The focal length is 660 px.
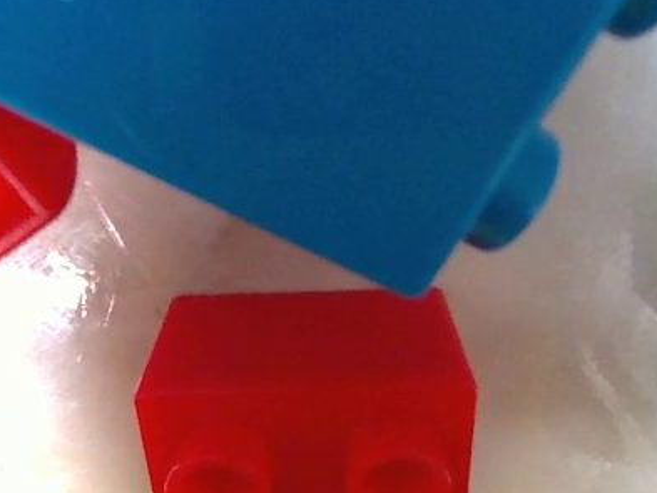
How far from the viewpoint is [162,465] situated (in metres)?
0.062

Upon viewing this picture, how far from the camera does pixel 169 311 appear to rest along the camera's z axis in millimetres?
73

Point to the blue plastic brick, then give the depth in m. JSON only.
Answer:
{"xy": [233, 50], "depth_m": 0.035}

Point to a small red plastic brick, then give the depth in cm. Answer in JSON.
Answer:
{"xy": [306, 453], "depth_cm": 6.1}

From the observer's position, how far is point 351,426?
0.199 ft

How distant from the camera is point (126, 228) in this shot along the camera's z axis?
7.2 centimetres

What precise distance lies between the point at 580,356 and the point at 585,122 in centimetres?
2.9

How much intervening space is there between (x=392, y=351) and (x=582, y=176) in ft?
0.093

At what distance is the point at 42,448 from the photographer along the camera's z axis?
0.084 meters

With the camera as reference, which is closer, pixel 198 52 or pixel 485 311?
pixel 198 52

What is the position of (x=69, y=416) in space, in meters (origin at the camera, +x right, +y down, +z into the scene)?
(-0.033, 0.022, 0.082)

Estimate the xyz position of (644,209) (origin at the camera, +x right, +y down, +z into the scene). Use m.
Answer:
(0.034, -0.004, 0.072)

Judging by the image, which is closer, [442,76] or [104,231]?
[442,76]

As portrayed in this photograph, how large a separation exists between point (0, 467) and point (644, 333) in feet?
0.277

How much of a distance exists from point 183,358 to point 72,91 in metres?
0.035

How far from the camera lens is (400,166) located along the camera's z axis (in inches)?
1.49

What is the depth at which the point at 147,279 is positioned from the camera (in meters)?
0.075

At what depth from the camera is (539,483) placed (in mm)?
88

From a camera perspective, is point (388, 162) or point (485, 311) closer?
point (388, 162)
